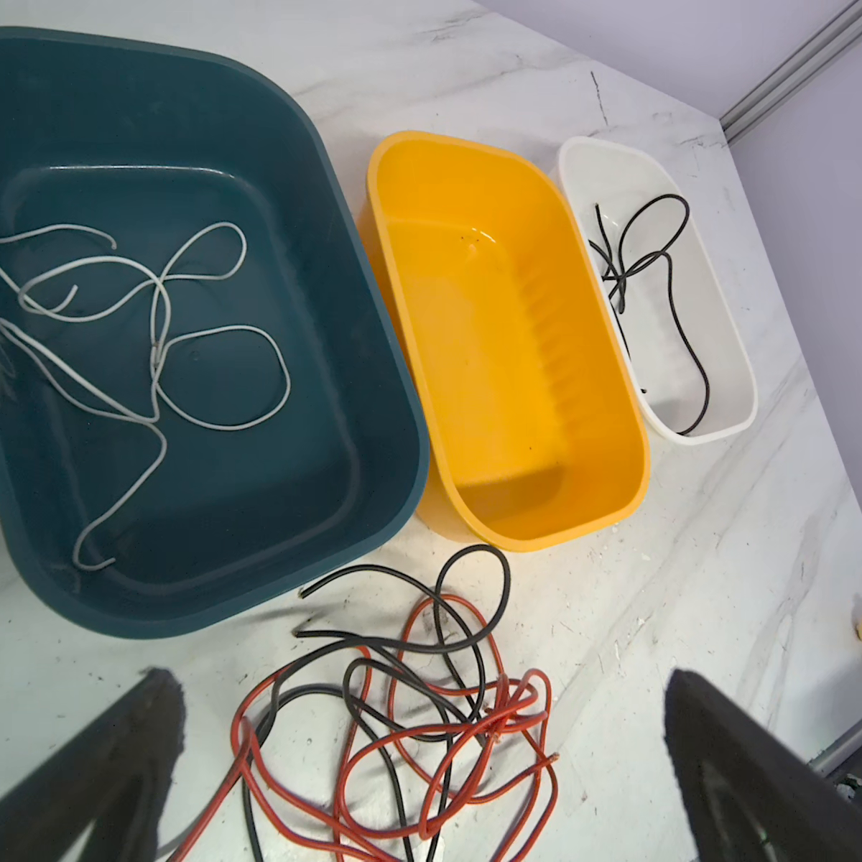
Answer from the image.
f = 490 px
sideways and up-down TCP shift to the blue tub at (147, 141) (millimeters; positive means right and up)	-148, 98
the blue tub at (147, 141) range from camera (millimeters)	262
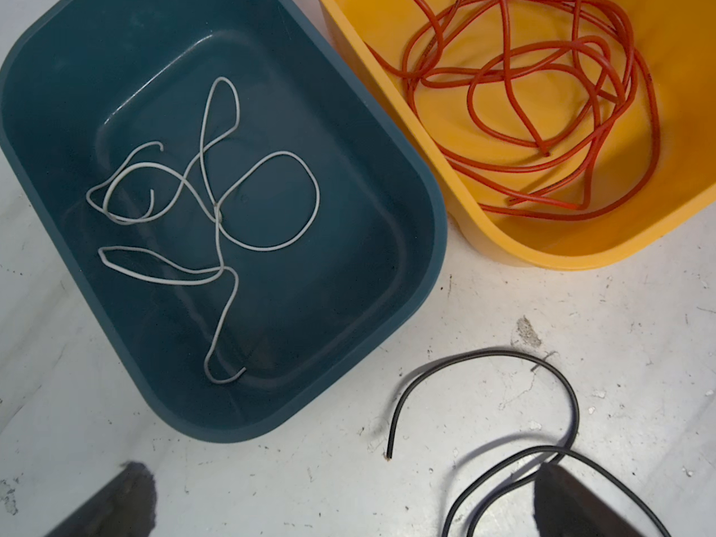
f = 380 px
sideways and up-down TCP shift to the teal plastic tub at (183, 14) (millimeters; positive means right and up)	-102, 116
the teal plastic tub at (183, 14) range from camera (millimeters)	246
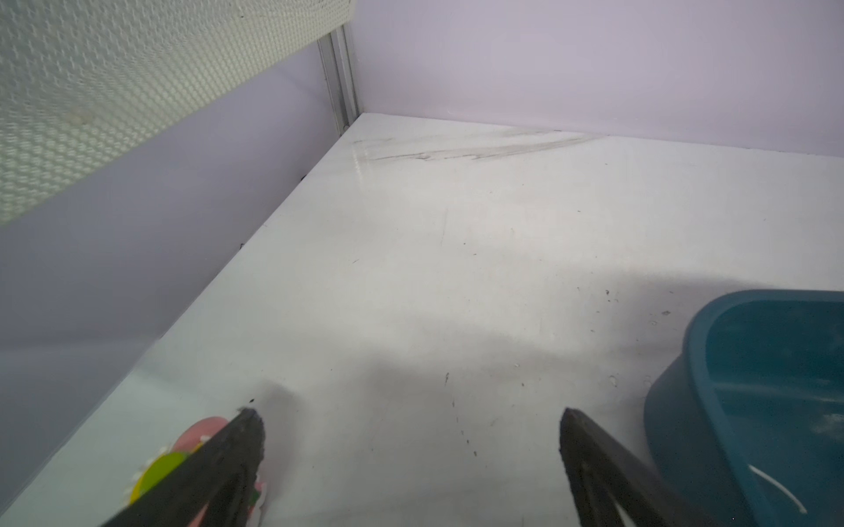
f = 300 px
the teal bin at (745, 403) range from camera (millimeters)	153
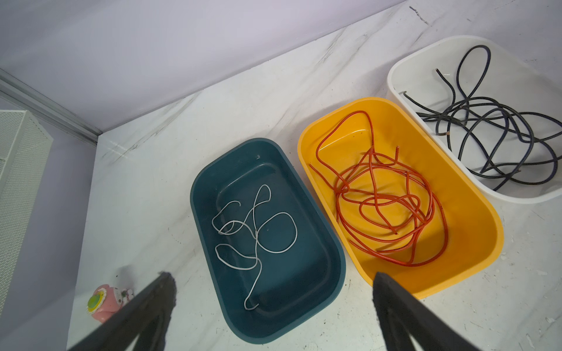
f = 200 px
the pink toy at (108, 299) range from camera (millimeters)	300
